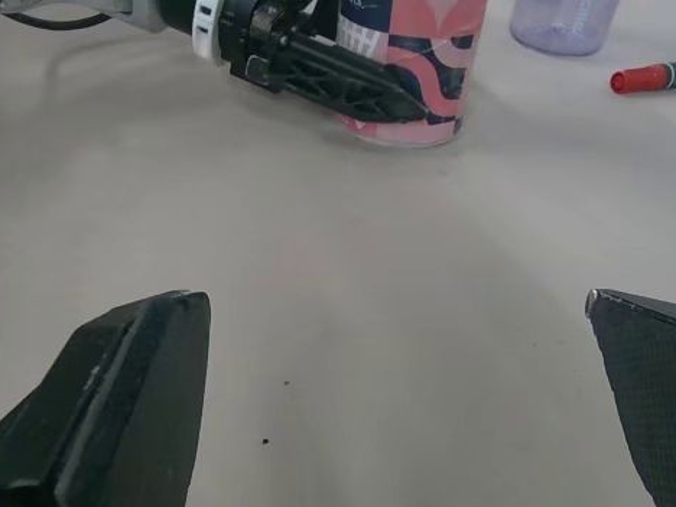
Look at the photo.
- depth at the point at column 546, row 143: 28.8 centimeters
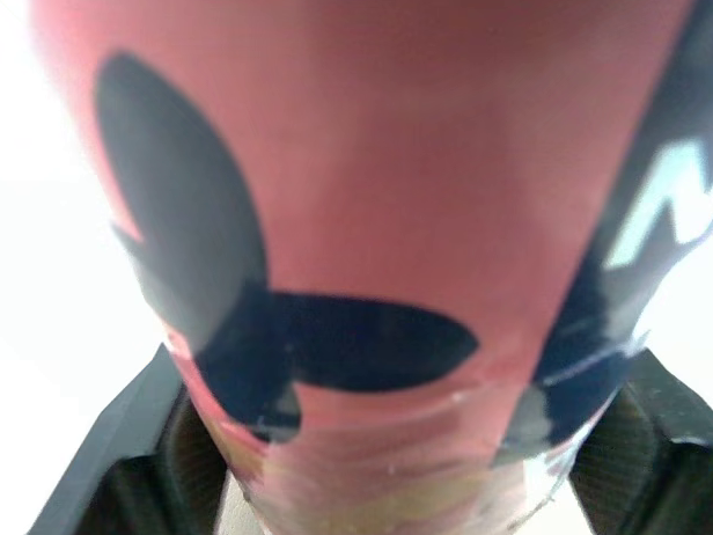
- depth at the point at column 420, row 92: 3.5 centimeters
